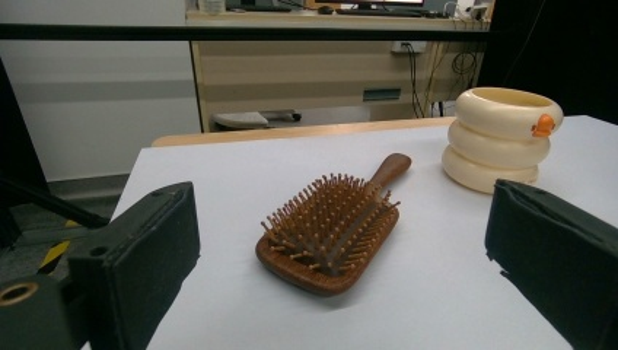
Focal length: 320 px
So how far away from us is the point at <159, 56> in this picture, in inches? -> I'd estimate 49.1 inches.
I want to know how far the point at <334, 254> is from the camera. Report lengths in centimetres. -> Around 22.2 centimetres.
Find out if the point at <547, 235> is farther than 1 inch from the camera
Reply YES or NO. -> YES
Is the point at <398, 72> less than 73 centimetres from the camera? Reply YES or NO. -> NO
